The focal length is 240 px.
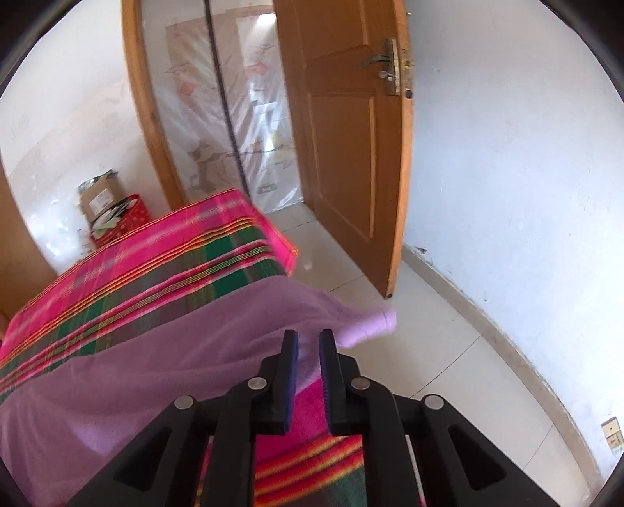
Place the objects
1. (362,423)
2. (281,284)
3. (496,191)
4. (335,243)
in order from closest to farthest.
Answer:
(362,423) < (281,284) < (496,191) < (335,243)

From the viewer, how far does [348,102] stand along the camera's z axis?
702 millimetres

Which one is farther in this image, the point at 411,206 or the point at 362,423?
the point at 411,206

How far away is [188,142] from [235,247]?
1315 mm

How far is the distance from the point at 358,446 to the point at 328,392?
7.1 centimetres

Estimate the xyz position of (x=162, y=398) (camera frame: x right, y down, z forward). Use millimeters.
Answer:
(-99, 84, 123)

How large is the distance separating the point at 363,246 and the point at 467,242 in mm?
472

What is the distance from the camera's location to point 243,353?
149 millimetres

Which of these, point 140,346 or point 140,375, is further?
point 140,346

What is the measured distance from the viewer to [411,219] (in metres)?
1.050

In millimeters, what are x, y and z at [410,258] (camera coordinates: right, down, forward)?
(505, -78, 1129)

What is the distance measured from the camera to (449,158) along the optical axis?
0.689 m

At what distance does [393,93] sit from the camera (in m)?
0.491

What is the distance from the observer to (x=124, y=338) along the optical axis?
0.182 m

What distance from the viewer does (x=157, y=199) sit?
1.024m

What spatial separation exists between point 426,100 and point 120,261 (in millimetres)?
1016

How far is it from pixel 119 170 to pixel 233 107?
75.7cm

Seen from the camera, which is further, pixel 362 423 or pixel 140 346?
pixel 140 346

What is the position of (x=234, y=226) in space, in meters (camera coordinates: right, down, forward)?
(-0.097, -0.062, 0.298)

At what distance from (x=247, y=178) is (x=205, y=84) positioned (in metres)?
0.707

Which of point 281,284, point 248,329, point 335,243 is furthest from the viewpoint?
point 335,243

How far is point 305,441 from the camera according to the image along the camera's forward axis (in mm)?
116

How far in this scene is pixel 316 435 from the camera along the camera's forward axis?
0.118m
